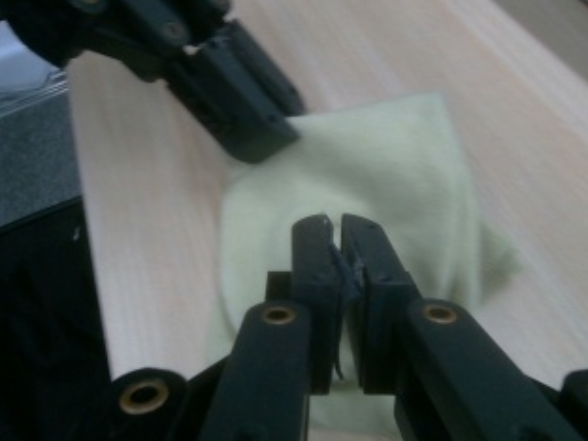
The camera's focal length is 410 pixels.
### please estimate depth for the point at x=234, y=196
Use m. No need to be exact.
Approximately 0.16 meters.

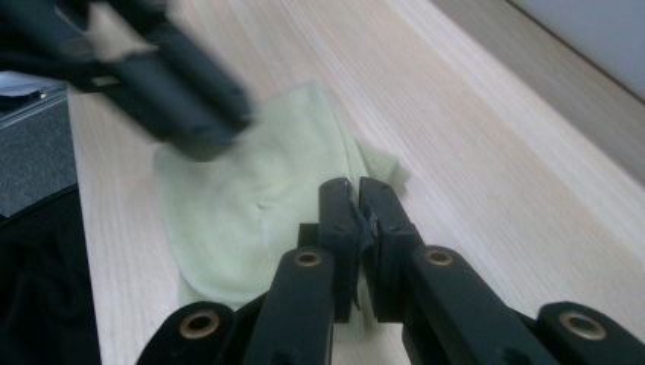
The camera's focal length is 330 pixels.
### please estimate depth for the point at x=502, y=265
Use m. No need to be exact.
Approximately 0.12 meters.

